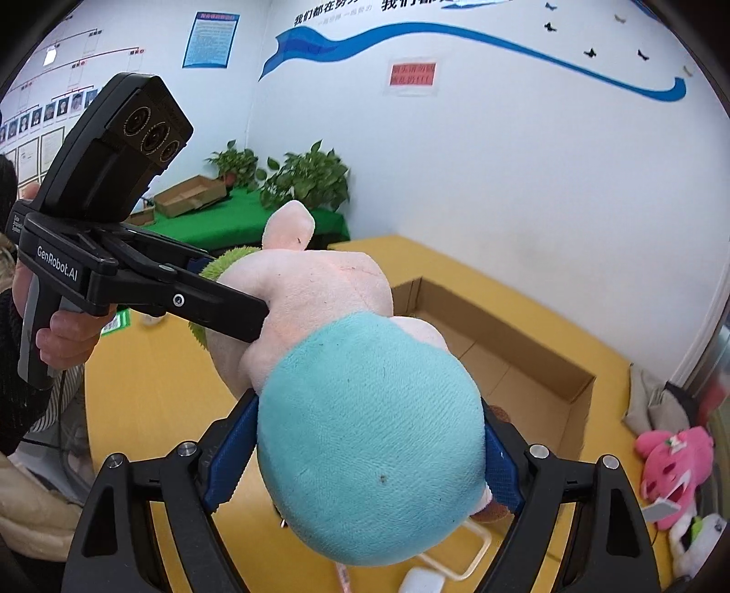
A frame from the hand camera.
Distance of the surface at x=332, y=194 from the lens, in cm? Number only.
124.8
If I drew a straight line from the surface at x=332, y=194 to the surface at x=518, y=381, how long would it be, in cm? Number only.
113.3
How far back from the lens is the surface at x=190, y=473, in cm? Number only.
6.5
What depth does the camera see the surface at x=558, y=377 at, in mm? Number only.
450
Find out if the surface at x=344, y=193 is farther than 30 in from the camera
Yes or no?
yes
